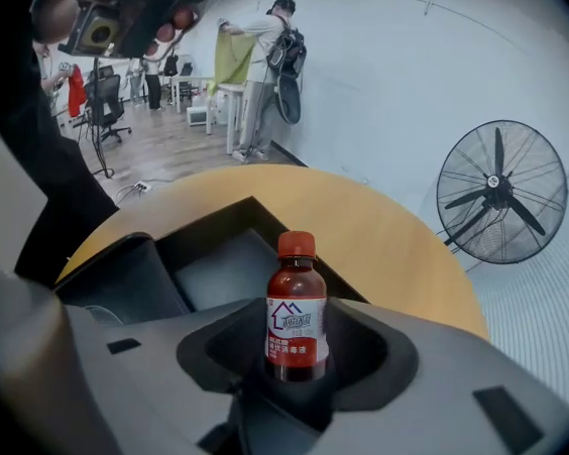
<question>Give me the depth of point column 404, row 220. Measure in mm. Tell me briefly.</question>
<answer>The z-distance from the camera to point column 404, row 220 is 364 mm.</answer>
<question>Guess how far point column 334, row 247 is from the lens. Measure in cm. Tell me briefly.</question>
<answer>Looking through the camera, point column 334, row 247 is about 24.6 cm away.</answer>
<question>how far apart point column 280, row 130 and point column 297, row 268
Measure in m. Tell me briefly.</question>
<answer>Going straight from point column 280, row 130 to point column 297, row 268 covers 2.232 m.</answer>
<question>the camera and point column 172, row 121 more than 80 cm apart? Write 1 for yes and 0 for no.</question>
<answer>1</answer>
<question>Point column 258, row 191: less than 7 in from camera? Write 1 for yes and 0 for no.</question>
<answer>0</answer>
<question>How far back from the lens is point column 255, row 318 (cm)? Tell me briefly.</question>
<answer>In camera coordinates, point column 255, row 318 has a depth of 8.6 cm.</answer>
